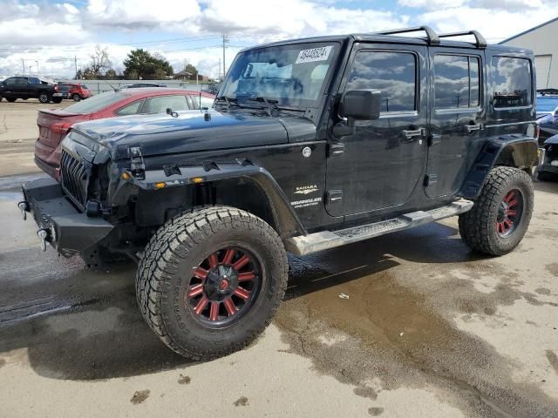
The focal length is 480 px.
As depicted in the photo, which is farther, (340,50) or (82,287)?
(82,287)

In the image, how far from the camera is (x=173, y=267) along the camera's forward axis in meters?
2.77

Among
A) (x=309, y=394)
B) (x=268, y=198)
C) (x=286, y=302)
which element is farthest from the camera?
(x=286, y=302)

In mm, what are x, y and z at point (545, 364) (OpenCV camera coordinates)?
(1717, 1003, 3098)

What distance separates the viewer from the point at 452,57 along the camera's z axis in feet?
14.0

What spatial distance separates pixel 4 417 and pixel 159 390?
798 millimetres

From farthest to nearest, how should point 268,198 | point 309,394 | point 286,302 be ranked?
point 286,302, point 268,198, point 309,394

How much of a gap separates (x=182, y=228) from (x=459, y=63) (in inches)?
119

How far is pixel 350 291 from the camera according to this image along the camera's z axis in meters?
4.17

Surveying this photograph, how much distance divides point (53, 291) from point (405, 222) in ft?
9.98

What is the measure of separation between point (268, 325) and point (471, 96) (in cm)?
285

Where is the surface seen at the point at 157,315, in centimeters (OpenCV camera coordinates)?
(-71, 62, 279)

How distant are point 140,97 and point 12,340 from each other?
16.1ft

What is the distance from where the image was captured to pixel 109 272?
449cm

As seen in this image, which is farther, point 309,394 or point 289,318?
point 289,318

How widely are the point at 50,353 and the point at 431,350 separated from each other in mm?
2531

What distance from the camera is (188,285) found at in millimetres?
2887

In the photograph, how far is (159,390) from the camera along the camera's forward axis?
279cm

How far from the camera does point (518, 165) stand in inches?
199

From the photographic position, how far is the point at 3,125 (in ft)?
56.2

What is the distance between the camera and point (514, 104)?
4.90 meters

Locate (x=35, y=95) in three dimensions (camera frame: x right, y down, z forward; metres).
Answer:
(-15.30, -7.14, 30.17)

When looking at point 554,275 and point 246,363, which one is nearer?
point 246,363
